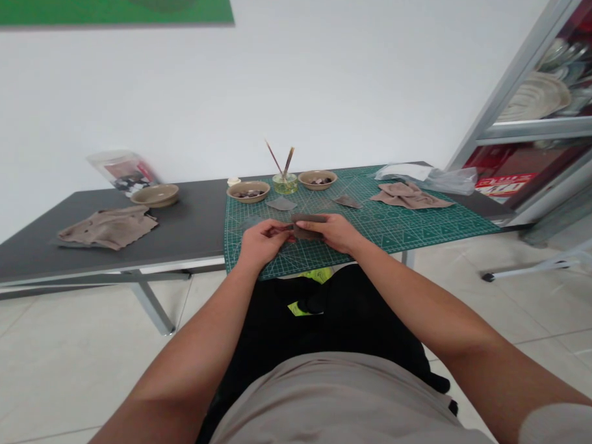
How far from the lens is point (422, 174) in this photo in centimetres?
57.6

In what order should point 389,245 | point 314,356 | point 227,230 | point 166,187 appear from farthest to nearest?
point 166,187 > point 227,230 > point 389,245 > point 314,356

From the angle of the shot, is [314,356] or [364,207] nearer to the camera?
[314,356]

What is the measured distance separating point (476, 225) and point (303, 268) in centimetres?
41.1

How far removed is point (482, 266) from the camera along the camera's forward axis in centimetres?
121.2

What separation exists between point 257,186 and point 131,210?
0.34m

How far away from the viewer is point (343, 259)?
0.40m

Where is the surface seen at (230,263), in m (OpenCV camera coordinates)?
(-0.130, 0.111, 0.411)

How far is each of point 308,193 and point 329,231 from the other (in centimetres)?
25.4

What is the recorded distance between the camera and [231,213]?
1.720 ft

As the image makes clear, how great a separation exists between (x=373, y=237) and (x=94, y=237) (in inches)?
23.00

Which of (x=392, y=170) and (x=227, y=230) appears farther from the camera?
(x=392, y=170)

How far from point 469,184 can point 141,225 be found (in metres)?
0.86

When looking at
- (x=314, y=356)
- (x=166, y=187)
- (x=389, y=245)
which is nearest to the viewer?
(x=314, y=356)

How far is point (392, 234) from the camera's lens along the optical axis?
0.43 metres

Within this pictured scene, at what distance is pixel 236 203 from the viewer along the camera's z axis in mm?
558

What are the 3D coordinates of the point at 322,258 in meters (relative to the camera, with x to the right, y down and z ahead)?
(0.053, 0.098, 0.406)

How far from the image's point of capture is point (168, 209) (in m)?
0.58

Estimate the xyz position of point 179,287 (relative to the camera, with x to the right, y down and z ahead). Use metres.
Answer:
(-0.638, 0.475, 1.151)

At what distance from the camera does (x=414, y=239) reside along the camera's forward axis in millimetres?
419

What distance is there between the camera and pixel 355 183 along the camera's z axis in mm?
616

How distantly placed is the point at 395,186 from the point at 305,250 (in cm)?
35.4

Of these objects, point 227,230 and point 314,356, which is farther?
point 227,230
